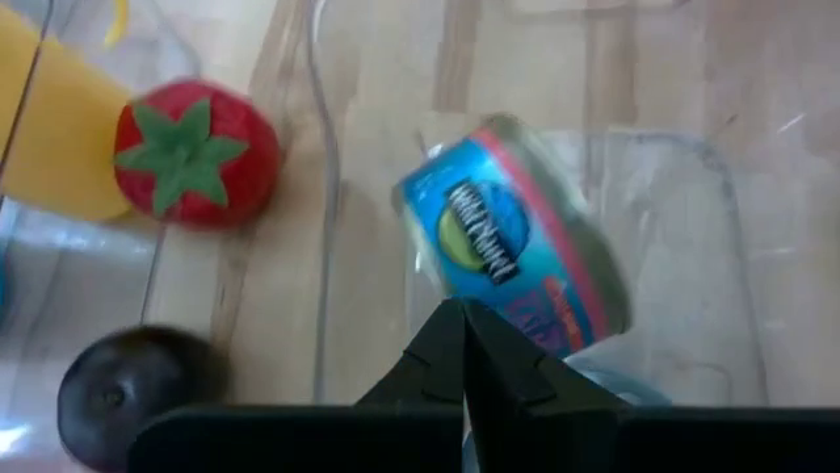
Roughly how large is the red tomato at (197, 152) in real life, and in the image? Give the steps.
True span ≈ 5.7 cm
Edge pixels: (174, 221), (219, 87)
Span in pixels = sqrt((219 - 174)^2 + (221 - 87)^2) = 141 px
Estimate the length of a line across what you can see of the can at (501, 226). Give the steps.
True span ≈ 6.7 cm
Edge pixels: (449, 149), (583, 347)
Span in pixels = sqrt((583 - 449)^2 + (347 - 149)^2) = 239 px
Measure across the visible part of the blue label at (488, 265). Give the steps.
True span ≈ 2.8 cm
Edge pixels: (452, 287), (544, 232)
Span in pixels = sqrt((544 - 452)^2 + (287 - 232)^2) = 107 px
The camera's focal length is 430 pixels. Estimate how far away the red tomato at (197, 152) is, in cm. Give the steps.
Depth = focal length * true span / span in pixels = 430 * 5.7 / 141 = 17.4 cm
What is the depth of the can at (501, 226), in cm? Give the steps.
Depth = focal length * true span / span in pixels = 430 * 6.7 / 239 = 12.1 cm
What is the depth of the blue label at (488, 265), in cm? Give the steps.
Depth = focal length * true span / span in pixels = 430 * 2.8 / 107 = 11.3 cm
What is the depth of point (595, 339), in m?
0.118
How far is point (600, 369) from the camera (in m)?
0.179
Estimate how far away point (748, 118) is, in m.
0.196
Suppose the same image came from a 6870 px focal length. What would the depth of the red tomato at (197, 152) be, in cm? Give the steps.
Depth = focal length * true span / span in pixels = 6870 * 5.7 / 141 = 277.7 cm
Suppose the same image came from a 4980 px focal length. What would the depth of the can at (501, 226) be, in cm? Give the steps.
Depth = focal length * true span / span in pixels = 4980 * 6.7 / 239 = 139.6 cm
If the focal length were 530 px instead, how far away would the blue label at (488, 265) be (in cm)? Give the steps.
Depth = focal length * true span / span in pixels = 530 * 2.8 / 107 = 13.9 cm
